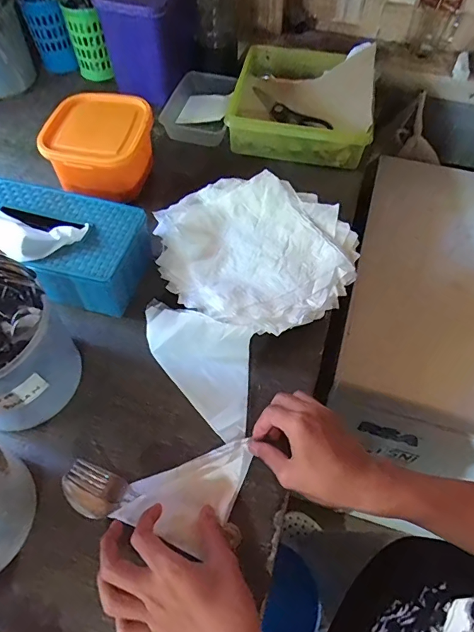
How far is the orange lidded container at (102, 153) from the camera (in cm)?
66.6
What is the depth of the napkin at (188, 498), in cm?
45.3
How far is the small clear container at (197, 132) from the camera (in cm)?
78.5
